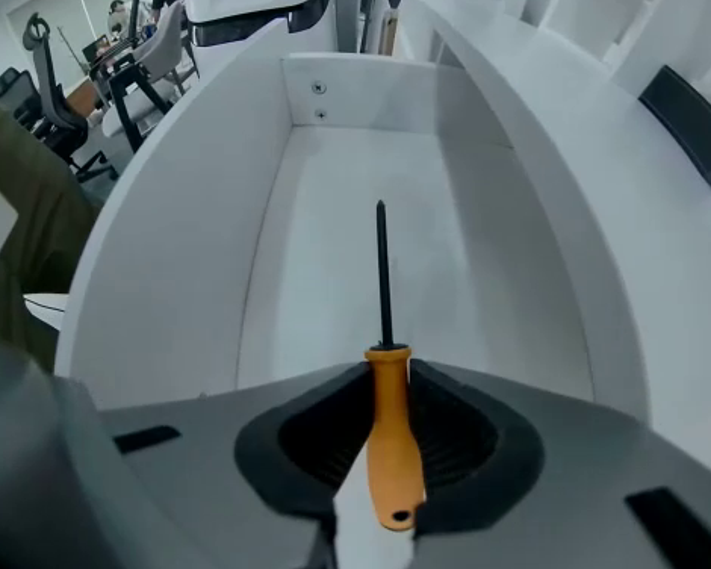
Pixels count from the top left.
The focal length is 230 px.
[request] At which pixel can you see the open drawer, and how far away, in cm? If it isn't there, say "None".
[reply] (x=188, y=241), 10.1 centimetres
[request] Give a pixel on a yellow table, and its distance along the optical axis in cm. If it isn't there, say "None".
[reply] None
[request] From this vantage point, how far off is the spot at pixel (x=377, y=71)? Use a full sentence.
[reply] The picture puts the spot at pixel (x=377, y=71) at a depth of 16.2 centimetres.
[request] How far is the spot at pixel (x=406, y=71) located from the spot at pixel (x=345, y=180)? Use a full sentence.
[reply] The spot at pixel (x=345, y=180) lies at a distance from the spot at pixel (x=406, y=71) of about 12.5 centimetres.
